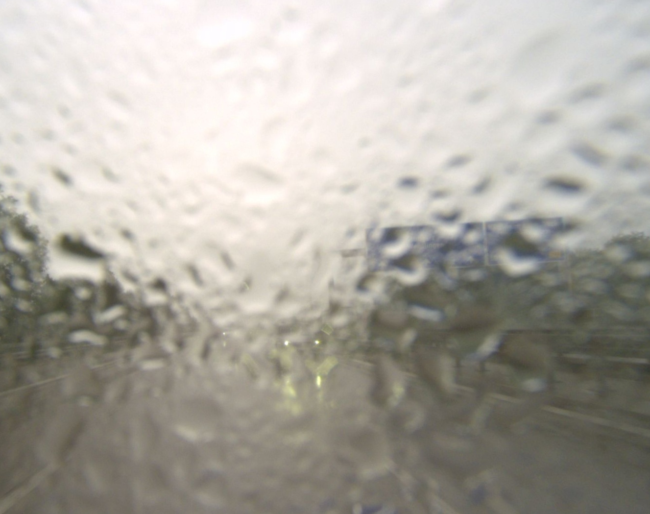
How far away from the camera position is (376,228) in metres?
40.5

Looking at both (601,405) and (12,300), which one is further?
(12,300)

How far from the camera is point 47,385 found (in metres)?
12.1

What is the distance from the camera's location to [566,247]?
43.3 meters

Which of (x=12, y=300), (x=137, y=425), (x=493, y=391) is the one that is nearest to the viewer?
(x=137, y=425)

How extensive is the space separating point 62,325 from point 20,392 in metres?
48.1

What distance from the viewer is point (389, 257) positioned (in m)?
40.2

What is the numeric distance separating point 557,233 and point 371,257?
51.3ft

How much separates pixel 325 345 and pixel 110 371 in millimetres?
16457

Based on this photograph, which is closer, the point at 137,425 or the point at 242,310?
the point at 137,425

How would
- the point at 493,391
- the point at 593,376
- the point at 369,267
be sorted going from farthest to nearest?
1. the point at 369,267
2. the point at 493,391
3. the point at 593,376

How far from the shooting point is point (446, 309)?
2661 inches

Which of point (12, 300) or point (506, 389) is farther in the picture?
point (12, 300)

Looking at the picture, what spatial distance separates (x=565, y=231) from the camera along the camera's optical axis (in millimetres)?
43521

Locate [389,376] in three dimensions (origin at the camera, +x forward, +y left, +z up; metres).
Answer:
(14.08, -1.85, -3.72)

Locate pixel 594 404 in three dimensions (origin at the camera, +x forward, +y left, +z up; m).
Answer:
(9.00, -4.73, -2.76)

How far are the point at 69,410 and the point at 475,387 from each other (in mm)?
9644

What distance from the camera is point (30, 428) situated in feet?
21.3

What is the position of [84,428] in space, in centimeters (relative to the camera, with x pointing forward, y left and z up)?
(664, 410, -288)

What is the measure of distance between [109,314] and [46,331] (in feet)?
105

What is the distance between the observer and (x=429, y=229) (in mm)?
41281

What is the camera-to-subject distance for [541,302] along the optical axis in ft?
214

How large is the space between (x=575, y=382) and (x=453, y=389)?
253 cm
